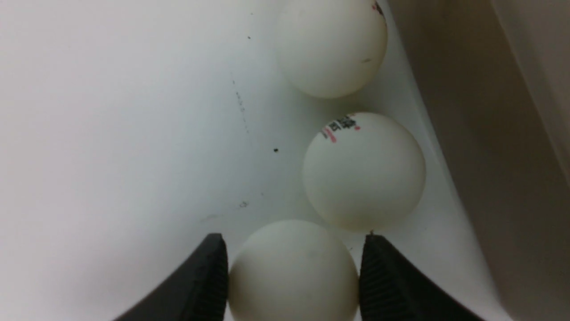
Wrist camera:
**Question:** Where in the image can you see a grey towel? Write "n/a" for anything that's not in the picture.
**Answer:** n/a

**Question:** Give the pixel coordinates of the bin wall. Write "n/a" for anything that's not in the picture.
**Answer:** (490,156)

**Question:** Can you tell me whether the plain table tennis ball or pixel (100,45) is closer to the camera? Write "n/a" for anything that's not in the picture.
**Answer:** The plain table tennis ball.

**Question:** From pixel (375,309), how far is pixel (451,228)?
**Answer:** 6.7 centimetres.

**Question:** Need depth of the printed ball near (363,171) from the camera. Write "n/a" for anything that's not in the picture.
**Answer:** 11.7 centimetres.

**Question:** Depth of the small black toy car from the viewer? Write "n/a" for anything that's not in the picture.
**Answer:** n/a

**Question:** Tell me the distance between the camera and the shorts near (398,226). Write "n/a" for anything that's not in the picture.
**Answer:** n/a

